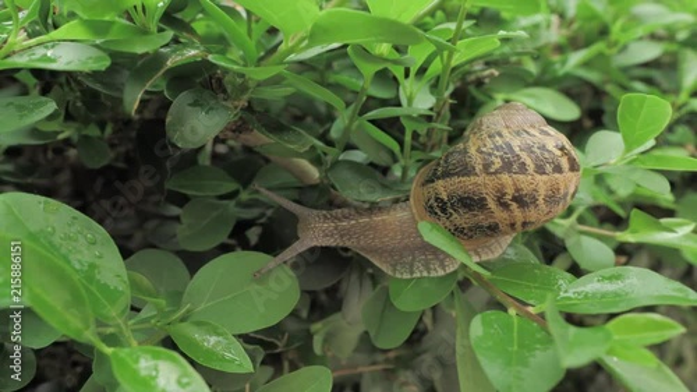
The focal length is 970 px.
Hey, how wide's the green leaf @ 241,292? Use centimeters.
~1.5 centimeters.

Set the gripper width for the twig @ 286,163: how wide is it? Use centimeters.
~0.4 centimeters.

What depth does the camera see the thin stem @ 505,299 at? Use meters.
~0.182 meters.

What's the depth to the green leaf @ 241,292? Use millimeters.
~183 millimeters.

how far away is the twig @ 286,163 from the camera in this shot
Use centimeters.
~21.5 centimeters.

